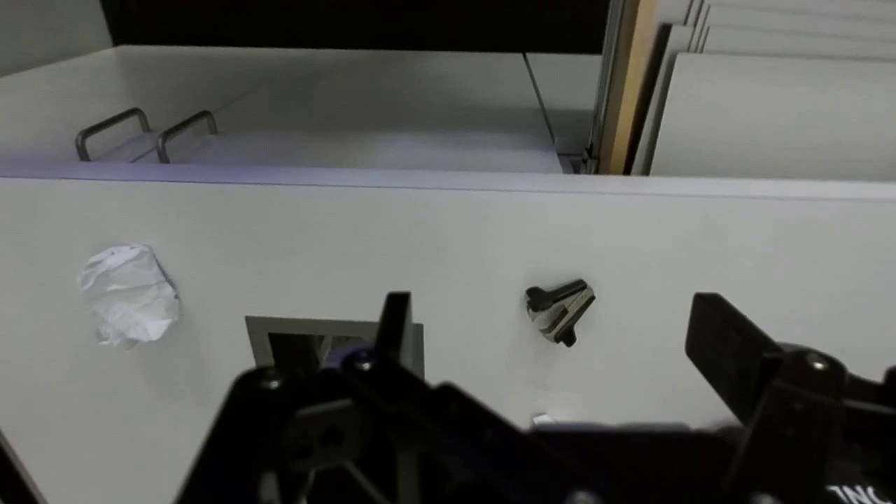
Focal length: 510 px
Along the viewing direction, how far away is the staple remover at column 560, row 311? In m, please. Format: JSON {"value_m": 0.422}
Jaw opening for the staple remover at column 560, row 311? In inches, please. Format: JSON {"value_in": 1.9}
